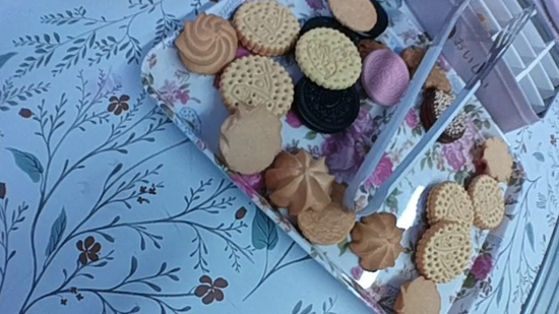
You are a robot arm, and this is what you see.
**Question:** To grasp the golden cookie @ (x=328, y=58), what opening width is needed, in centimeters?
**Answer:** 4.8cm wide.

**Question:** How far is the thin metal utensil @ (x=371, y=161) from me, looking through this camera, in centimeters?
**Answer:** It's roughly 20.5cm from the lens.

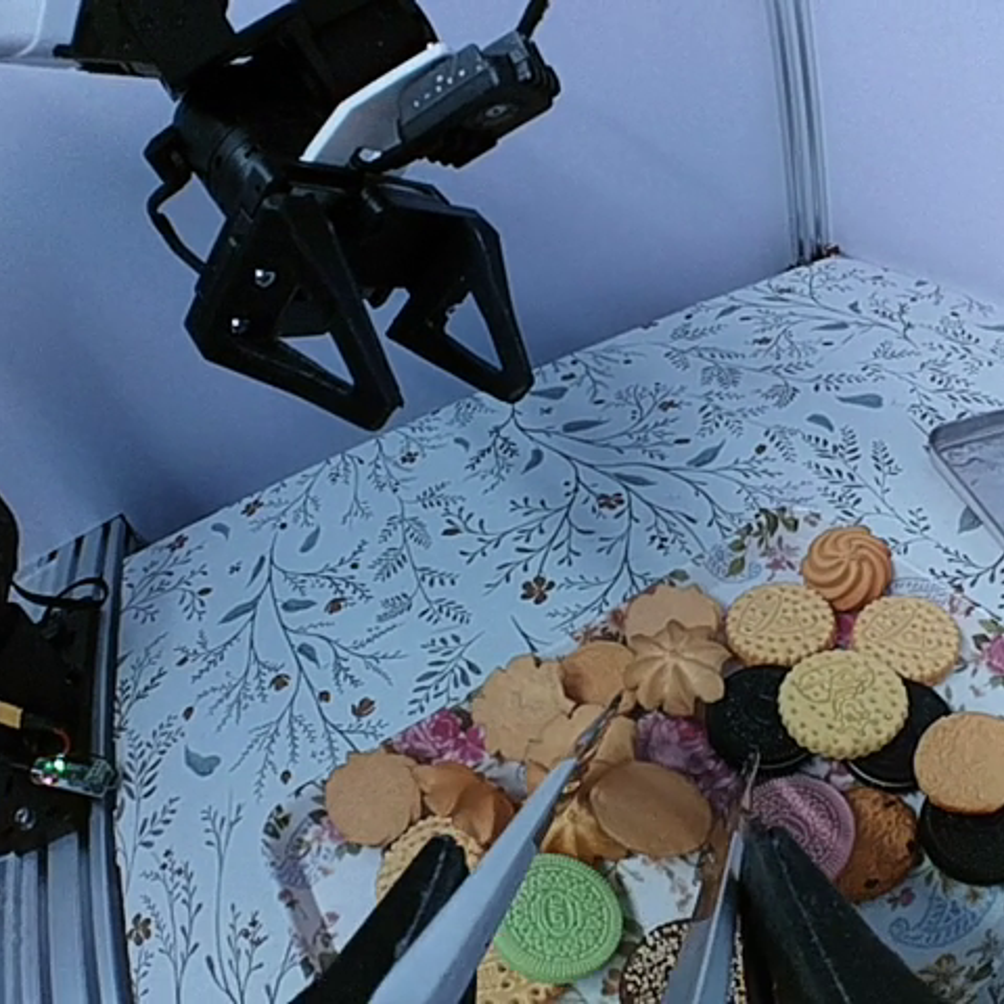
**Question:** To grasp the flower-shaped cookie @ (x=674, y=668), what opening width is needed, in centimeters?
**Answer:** 3.5cm wide.

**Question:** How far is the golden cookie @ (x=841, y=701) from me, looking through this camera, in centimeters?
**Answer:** It's roughly 24.0cm from the lens.

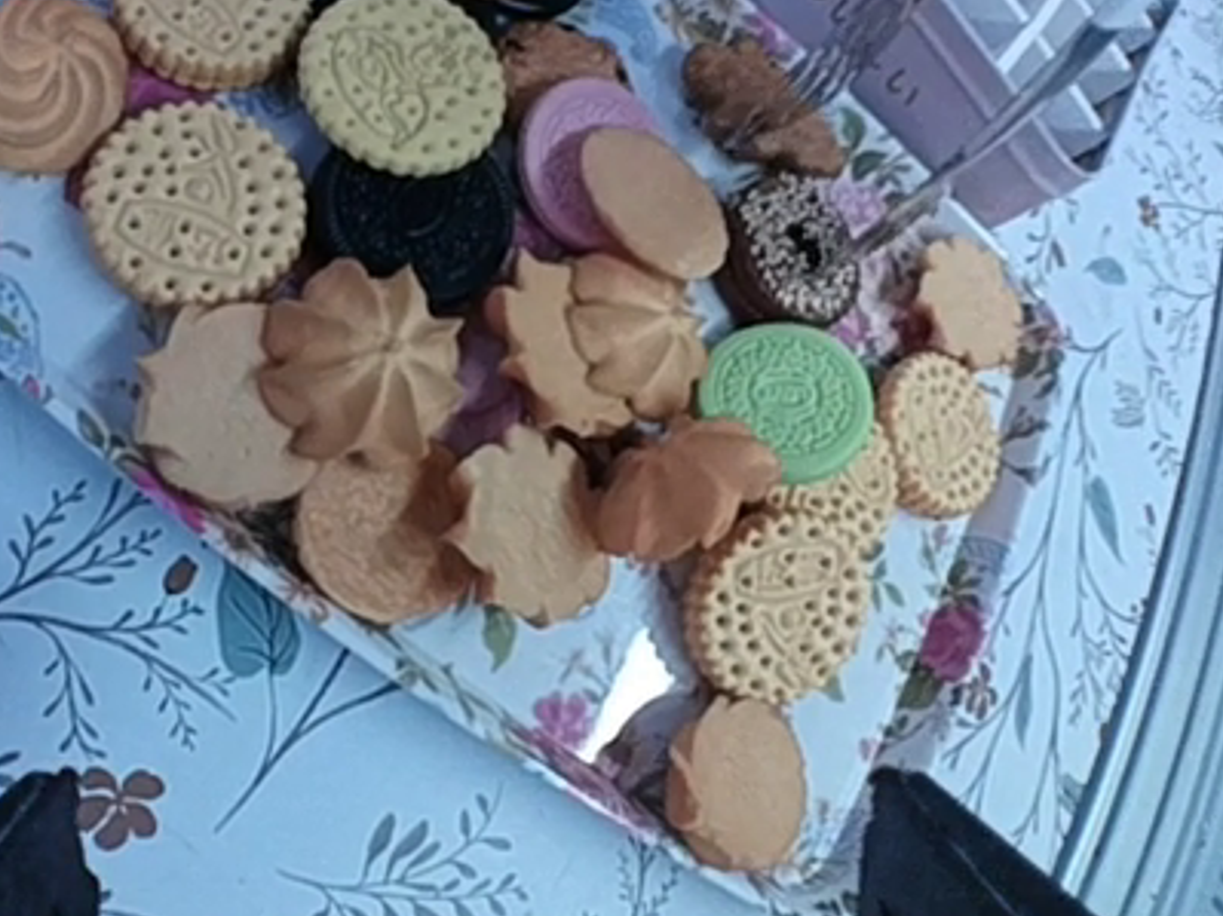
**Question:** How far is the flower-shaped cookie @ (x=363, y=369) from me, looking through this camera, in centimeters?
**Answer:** It's roughly 19.9cm from the lens.

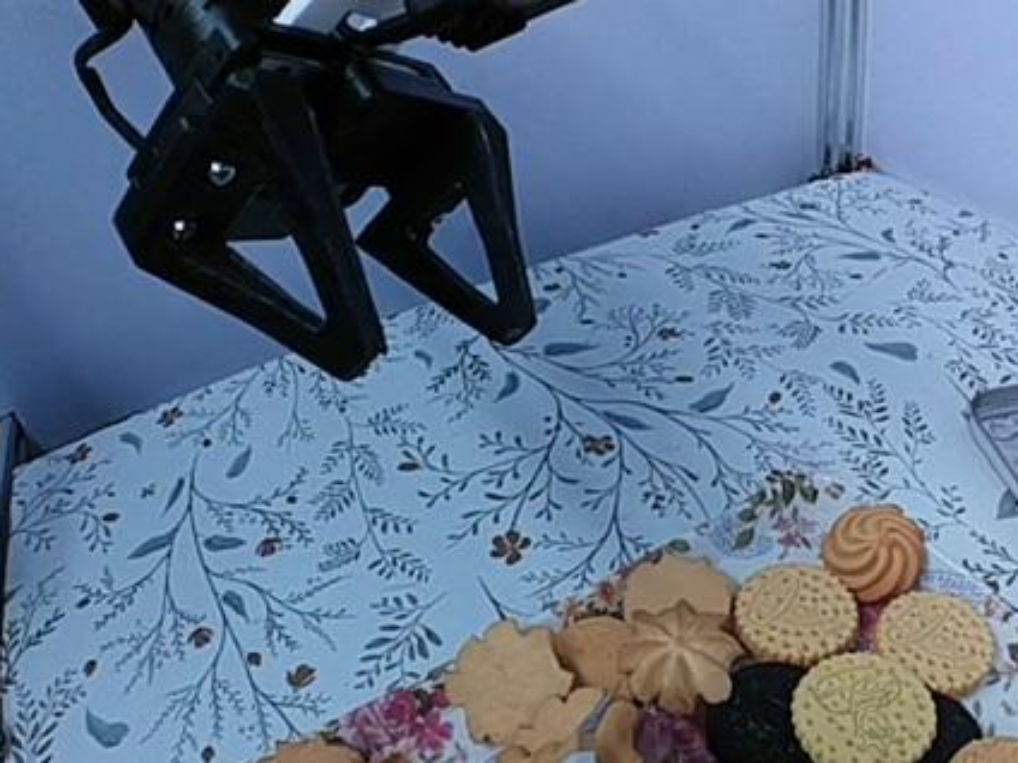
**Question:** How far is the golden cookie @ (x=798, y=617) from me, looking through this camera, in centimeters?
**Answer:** It's roughly 28.8cm from the lens.

